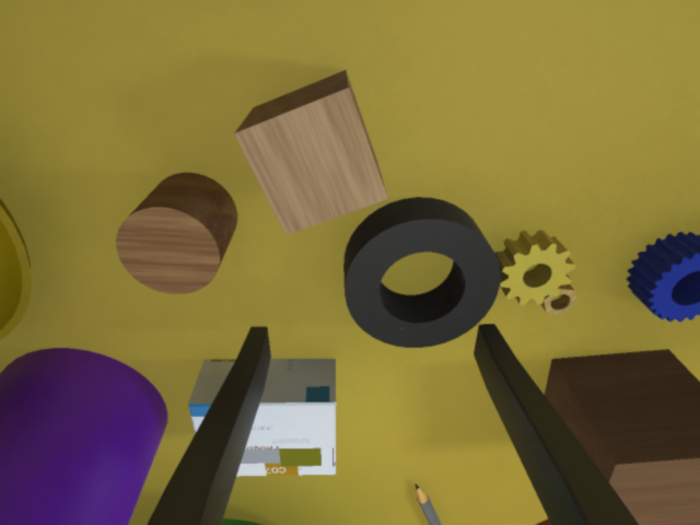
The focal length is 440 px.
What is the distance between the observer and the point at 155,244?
5.35 inches

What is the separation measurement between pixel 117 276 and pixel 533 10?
17.7 centimetres

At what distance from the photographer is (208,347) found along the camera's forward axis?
198 mm

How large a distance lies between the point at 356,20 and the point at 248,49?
0.113 feet

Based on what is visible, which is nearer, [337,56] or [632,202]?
[337,56]

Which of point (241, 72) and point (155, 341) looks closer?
point (241, 72)

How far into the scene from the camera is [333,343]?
199mm

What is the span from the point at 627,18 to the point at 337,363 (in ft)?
0.555

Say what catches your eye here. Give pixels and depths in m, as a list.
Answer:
- cylinder (178, 234): 0.134 m
- box (282, 416): 0.183 m
- block (312, 153): 0.120 m
- nut (560, 302): 0.187 m
- cube (636, 428): 0.173 m
- gear (539, 275): 0.176 m

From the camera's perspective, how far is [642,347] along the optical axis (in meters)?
0.206

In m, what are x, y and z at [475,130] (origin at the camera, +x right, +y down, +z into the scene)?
(0.043, -0.046, 0.151)

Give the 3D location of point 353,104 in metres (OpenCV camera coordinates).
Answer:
(0.001, -0.041, 0.114)

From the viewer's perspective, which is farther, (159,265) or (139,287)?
(139,287)

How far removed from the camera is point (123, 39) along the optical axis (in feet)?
0.437

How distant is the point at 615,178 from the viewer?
16.2cm

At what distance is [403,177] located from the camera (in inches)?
6.26

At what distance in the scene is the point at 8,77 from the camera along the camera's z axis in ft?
0.452
